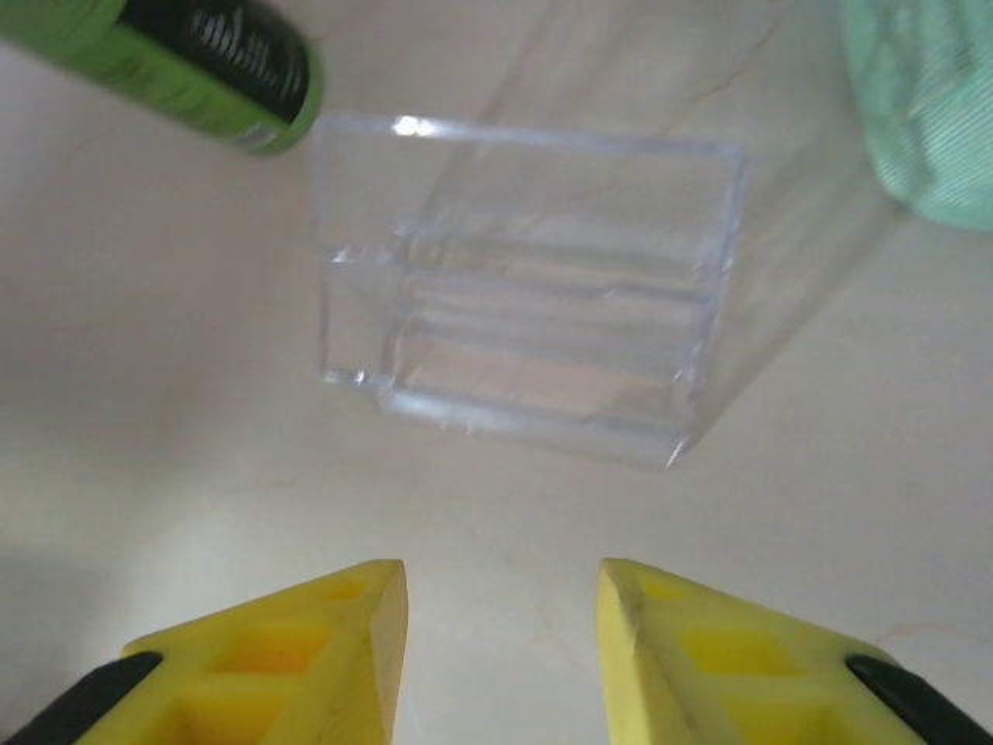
1. To keep a tool well away from the green bottle at (202, 62), on which side of the mint-green pouch at (923, 109) should it wait, right or left in the image?
[a] right
[b] left
[a]
2. Would nudging the green bottle at (202, 62) a little to the right in the camera's view make the gap between the green bottle at (202, 62) and the gripper larger or smaller?
[a] larger
[b] smaller
[b]
